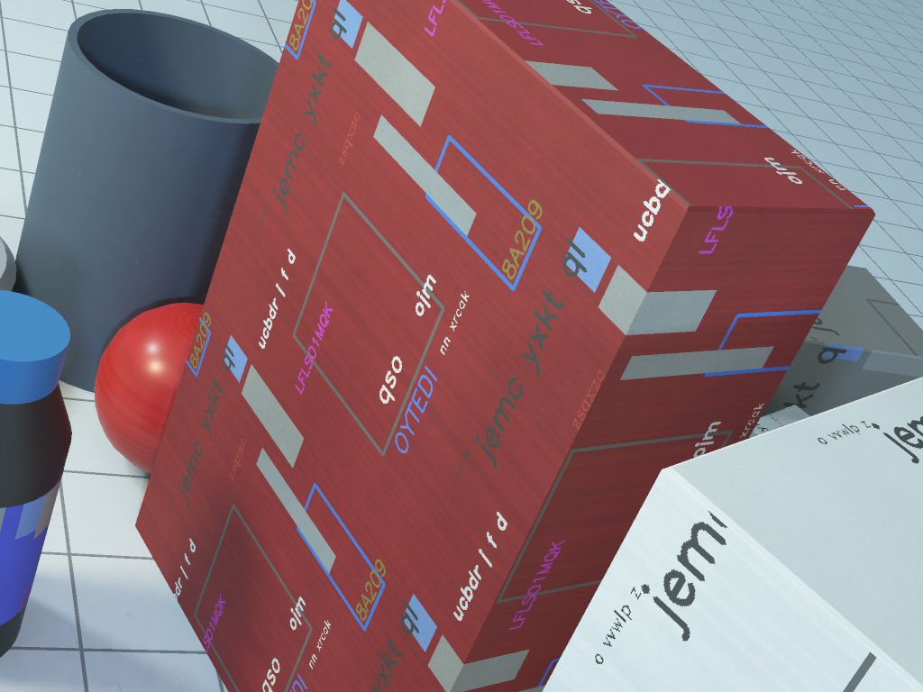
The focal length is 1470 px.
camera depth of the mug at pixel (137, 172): 471 millimetres.
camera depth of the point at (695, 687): 202 millimetres.
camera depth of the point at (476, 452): 327 millimetres.
